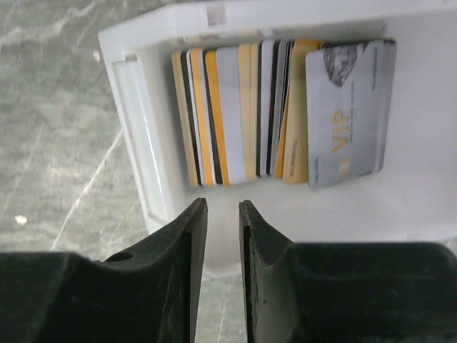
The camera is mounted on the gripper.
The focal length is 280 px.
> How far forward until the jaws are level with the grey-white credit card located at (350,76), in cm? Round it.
7 centimeters
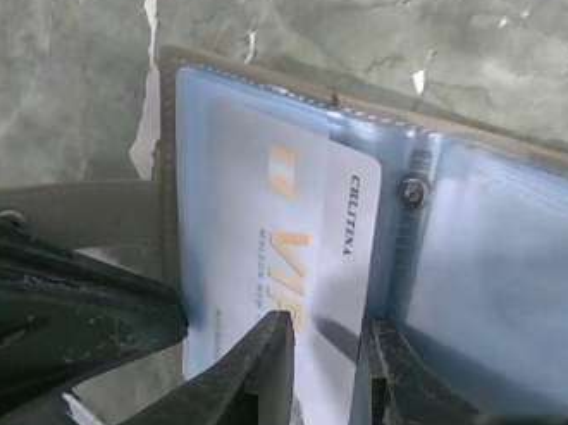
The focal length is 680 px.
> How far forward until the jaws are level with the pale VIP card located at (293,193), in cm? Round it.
2 centimeters
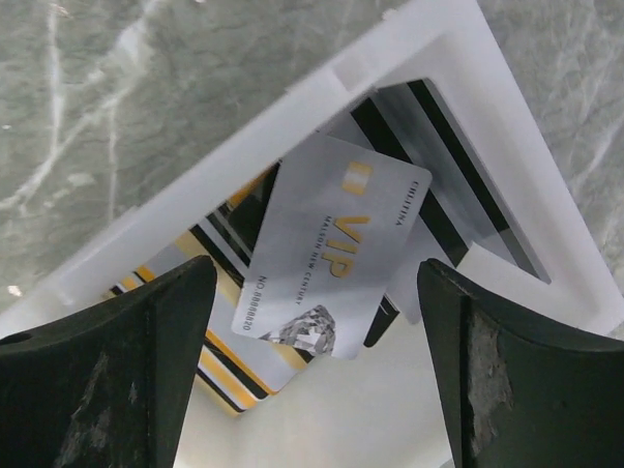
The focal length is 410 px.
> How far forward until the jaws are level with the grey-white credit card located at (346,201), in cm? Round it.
2 centimeters
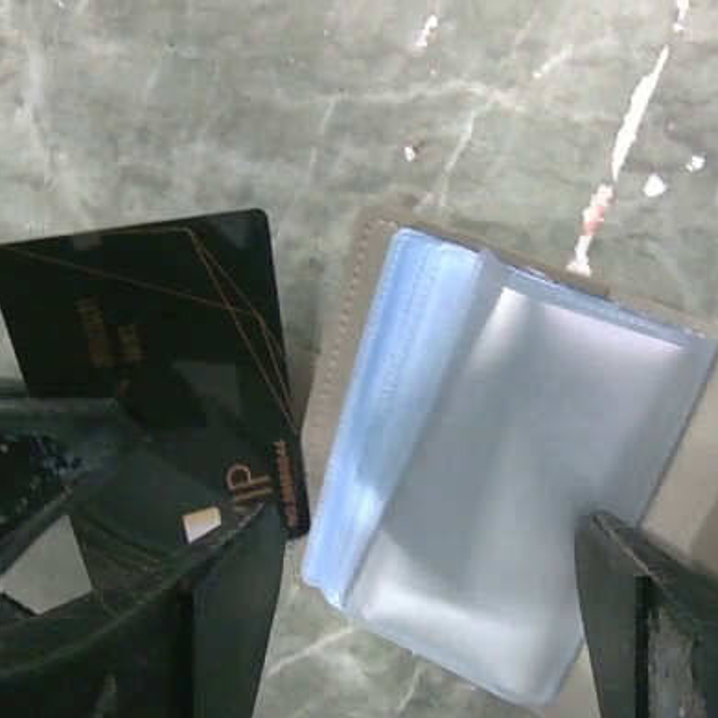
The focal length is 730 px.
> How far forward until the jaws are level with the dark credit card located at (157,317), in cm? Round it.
3 centimeters
